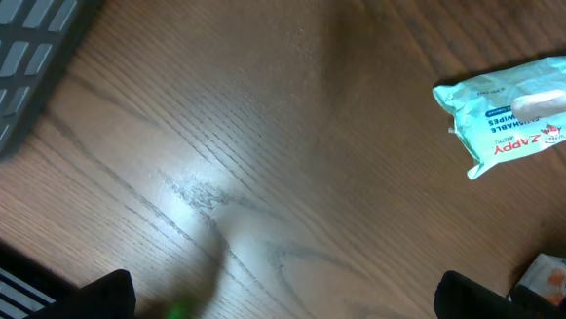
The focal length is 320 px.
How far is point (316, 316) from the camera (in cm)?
33.4
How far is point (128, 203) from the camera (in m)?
0.30
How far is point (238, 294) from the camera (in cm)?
32.8
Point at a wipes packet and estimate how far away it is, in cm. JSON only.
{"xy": [501, 138], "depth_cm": 23.7}
